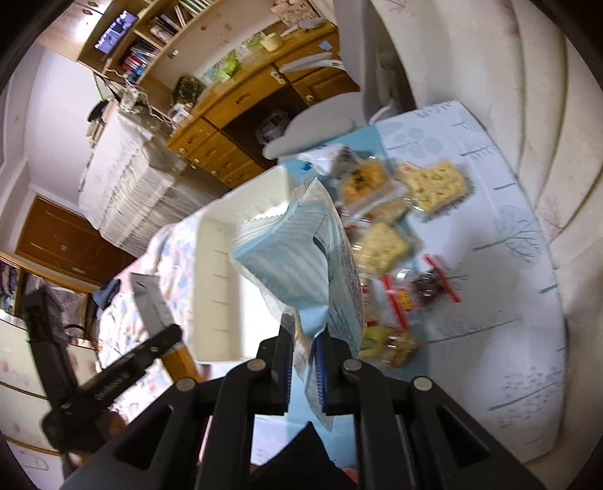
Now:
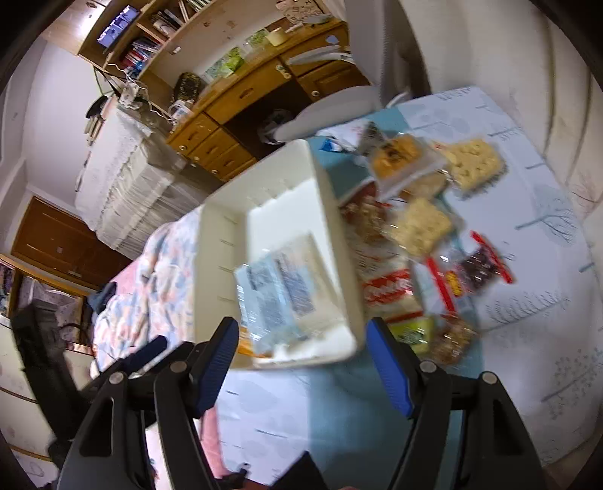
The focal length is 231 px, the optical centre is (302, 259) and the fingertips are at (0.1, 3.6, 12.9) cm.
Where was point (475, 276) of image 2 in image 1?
[424, 294]
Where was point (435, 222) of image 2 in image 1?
[391, 246]
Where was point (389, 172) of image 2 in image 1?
[354, 198]
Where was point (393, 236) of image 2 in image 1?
[354, 255]
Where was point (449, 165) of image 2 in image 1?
[409, 192]
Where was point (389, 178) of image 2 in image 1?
[354, 205]
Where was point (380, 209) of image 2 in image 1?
[347, 230]
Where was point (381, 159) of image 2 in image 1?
[349, 186]
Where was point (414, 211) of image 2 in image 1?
[373, 235]
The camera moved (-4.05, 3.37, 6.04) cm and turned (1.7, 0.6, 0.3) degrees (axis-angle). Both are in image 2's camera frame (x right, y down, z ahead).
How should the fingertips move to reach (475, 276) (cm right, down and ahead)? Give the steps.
Same point in image 1: (424, 294)
Lens distortion: too large to triangulate
Depth by eye ≈ 20.7 cm
Right of the camera ≈ 19.4 cm
Down from the camera ≈ 1.8 cm
From the fingertips = (right, down, depth) - fingertips = (19.4, 1.8, 20.7) - (0.1, 3.6, 12.9) = (19.3, -1.8, 7.8) cm
Between the fingers? no
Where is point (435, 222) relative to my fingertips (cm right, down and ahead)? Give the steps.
Same point in image 1: (391, 246)
Lens distortion: too large to triangulate
Depth by eye ≈ 23.9 cm
Right of the camera ≈ 15.8 cm
Down from the camera ≈ -4.4 cm
From the fingertips = (right, down, depth) - fingertips = (15.8, -4.4, 23.9) - (0.1, 3.6, 12.9) = (15.7, -8.0, 11.0) cm
Between the fingers? no
